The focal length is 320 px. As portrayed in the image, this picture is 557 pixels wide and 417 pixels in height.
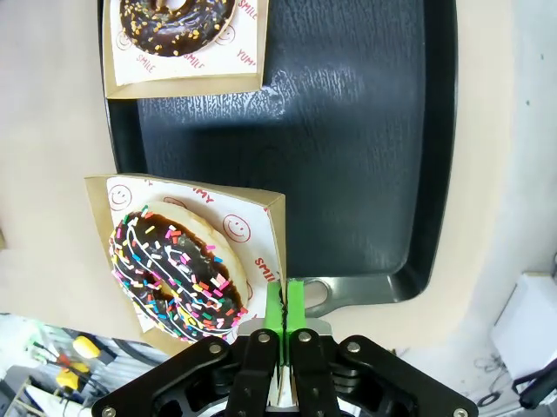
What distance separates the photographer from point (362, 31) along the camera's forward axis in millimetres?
214

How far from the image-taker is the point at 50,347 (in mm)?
629

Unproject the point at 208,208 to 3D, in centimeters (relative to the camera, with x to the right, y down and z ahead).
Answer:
(-3.5, -0.3, 14.8)

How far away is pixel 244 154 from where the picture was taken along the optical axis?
264 millimetres

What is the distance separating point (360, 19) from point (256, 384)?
250mm

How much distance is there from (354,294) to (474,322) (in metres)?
1.61

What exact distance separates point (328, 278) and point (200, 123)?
0.19 meters

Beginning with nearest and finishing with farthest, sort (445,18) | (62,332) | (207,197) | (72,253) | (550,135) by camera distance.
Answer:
(207,197)
(445,18)
(72,253)
(62,332)
(550,135)

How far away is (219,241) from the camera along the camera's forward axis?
145 mm

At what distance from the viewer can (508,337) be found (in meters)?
1.33

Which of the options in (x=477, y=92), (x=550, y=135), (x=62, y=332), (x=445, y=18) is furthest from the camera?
(x=550, y=135)

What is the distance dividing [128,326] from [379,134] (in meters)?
0.38

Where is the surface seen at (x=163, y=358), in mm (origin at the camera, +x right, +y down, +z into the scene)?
(-265, 317, 617)

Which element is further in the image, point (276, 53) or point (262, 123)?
point (262, 123)

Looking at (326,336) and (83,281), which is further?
(83,281)

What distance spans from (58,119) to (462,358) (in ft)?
7.04

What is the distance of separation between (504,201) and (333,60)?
4.283ft

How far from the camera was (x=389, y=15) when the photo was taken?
0.675 ft

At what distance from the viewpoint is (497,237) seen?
4.012ft

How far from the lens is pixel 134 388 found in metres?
0.07

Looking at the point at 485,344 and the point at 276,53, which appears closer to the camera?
the point at 276,53

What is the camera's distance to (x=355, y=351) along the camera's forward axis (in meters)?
0.09

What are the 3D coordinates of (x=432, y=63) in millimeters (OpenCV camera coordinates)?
(122, -123, 216)
